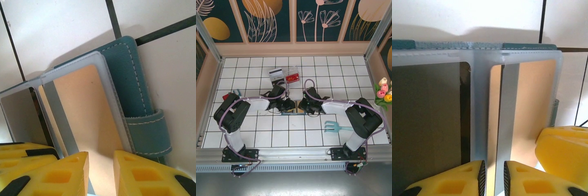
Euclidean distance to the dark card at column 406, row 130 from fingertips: 5.3cm.
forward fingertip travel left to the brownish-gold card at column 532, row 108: 2.7cm.
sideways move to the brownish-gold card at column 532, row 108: Right by 2.3cm.
